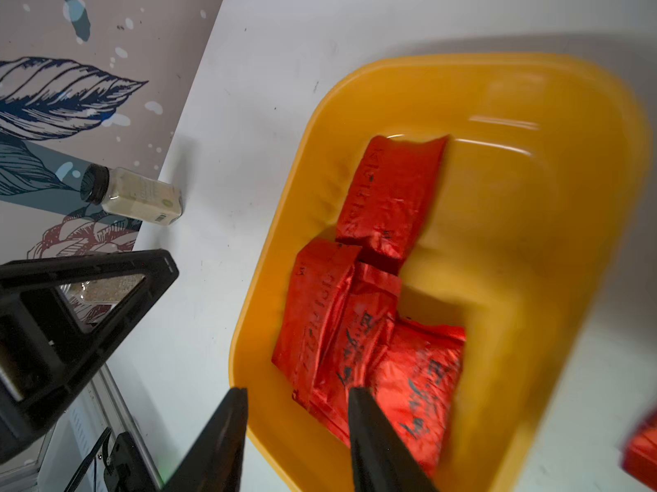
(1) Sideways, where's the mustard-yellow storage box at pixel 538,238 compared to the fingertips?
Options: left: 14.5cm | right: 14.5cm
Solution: right: 14.5cm
